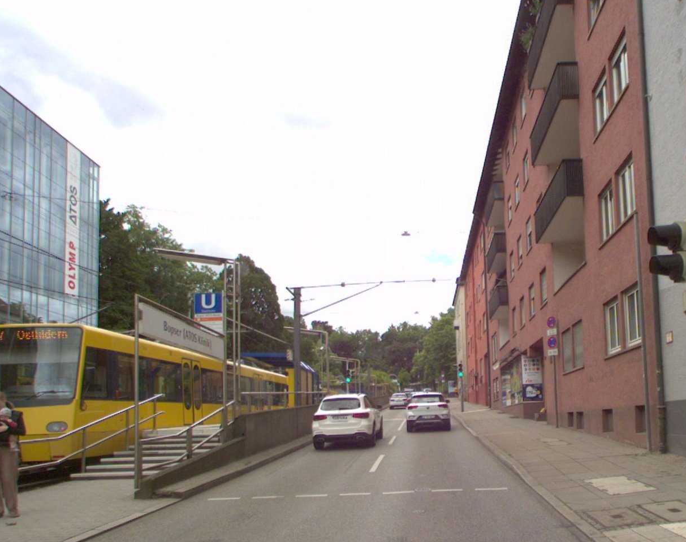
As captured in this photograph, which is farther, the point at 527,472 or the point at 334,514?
the point at 527,472

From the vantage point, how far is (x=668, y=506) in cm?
557

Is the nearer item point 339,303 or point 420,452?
point 420,452

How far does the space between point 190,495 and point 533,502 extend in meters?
5.52

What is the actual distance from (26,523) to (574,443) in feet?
35.5

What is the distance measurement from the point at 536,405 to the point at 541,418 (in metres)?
1.87

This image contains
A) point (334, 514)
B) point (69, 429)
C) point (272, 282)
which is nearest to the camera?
point (334, 514)

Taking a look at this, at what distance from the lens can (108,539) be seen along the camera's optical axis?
6.36m

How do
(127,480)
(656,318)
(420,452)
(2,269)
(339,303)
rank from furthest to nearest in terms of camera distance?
1. (2,269)
2. (339,303)
3. (420,452)
4. (127,480)
5. (656,318)

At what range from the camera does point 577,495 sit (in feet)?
22.4

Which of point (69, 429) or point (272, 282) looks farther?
point (272, 282)

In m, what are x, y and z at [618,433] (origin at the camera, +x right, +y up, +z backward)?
(6.33, -3.56, -11.36)

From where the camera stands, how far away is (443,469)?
10516 mm

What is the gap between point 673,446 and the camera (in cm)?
863

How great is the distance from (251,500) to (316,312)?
12.8m

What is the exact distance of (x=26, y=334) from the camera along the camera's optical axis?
44.6 feet

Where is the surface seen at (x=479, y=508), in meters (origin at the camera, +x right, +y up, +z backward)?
(1.81, -3.09, -6.74)

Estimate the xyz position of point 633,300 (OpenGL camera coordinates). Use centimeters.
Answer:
(670, -57, -1194)

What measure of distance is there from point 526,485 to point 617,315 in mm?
5910

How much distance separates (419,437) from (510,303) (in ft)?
36.9

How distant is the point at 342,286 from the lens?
824 inches

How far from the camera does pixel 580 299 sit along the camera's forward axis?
14914 mm

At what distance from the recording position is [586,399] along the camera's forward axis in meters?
14.0
